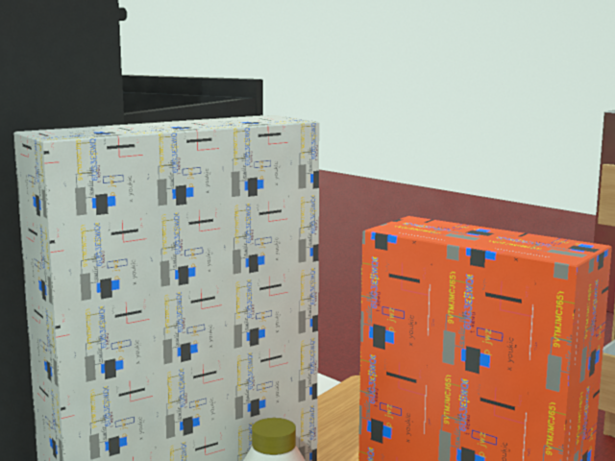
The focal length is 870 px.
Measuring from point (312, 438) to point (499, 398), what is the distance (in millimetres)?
151

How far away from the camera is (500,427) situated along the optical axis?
570mm

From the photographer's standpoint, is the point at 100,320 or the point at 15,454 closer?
the point at 100,320

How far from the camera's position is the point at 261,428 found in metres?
0.590

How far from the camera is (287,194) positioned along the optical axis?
0.592 metres

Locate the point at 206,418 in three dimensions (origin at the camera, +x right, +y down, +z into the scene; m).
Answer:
(-0.068, 0.127, 0.589)

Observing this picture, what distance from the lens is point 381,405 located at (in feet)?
2.048

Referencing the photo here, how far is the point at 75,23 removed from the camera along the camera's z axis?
1.979 ft

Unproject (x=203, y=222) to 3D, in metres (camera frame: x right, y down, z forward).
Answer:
(-0.067, -0.005, 0.559)

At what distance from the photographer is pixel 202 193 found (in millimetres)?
555

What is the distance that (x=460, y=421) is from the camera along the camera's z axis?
1.926 ft

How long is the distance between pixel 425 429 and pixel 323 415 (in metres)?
0.246

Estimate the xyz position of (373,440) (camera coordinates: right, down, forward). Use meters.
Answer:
(0.048, 0.152, 0.635)

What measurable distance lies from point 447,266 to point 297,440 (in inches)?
6.92

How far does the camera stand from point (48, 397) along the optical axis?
0.546 meters

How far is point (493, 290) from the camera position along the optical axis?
1.821 ft

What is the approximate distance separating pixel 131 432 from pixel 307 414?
0.139 meters

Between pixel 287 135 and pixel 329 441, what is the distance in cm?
32.6

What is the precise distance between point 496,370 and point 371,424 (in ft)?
0.372
